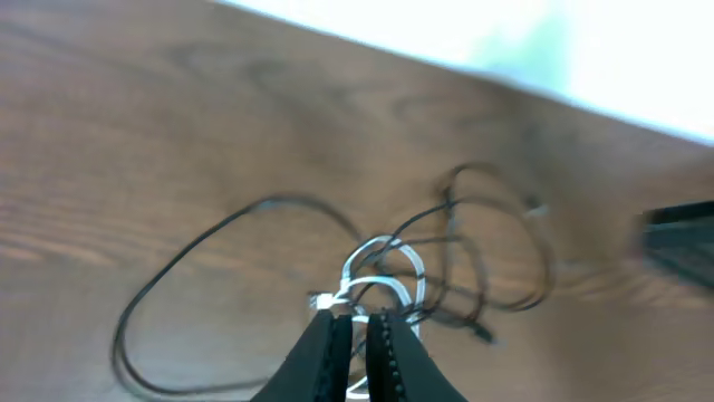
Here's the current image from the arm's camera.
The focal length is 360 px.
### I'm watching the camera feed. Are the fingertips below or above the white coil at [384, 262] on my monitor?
below

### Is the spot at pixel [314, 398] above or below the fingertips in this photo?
below

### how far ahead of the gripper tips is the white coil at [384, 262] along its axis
roughly 11.7 inches

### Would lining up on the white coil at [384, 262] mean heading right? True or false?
true

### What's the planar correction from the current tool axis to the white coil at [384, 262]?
1.2 inches to the right / 7.6 inches down

